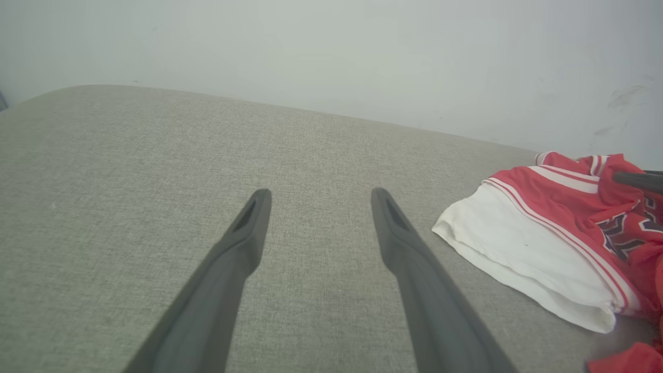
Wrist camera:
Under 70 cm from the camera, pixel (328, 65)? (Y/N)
Y
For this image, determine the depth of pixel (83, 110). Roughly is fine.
About 29 cm from the camera.
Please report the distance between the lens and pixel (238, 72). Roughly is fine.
Maybe 52 cm.
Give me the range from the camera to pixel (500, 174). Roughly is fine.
It's 30 cm away.
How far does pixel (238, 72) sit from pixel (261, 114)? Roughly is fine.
That's roughly 24 cm.
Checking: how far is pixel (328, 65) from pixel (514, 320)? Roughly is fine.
It comes to 50 cm.
